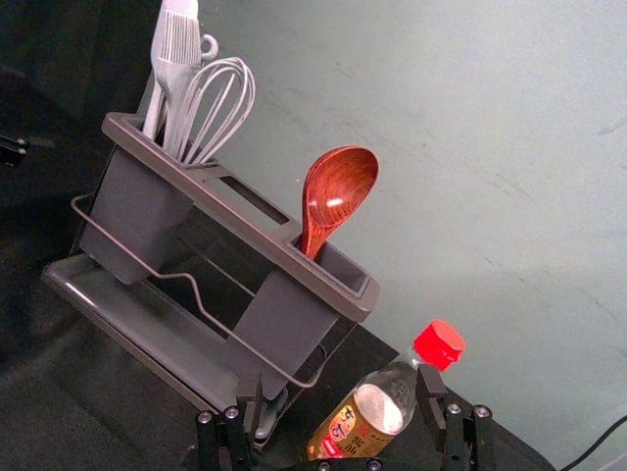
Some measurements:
State how much farther from the camera pixel (412,302) is than pixel (413,349).
Answer: 58.1 centimetres
Which one is deeper in the image, pixel (331,74) or pixel (195,263)?
Answer: Pixel (331,74)
Please tell me the depth of pixel (597,123) as seen from the camera.
Answer: 67.7 centimetres
Is it more than 130 centimetres from the camera to pixel (340,67)?
Answer: No
What distance is pixel (546,444) from the camera at?
Answer: 86.4 centimetres
